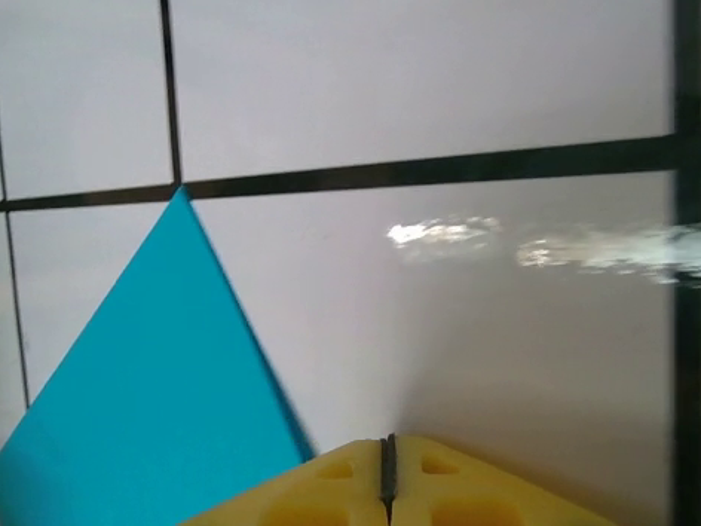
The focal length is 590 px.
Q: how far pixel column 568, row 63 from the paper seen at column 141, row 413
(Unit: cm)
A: 12.9
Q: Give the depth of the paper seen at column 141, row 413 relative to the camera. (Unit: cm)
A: 15.1
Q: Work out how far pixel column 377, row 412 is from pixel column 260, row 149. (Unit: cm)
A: 5.2
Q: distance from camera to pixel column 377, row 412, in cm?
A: 9.8
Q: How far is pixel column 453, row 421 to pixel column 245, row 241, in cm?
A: 5.3
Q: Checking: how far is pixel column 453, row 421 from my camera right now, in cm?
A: 8.8
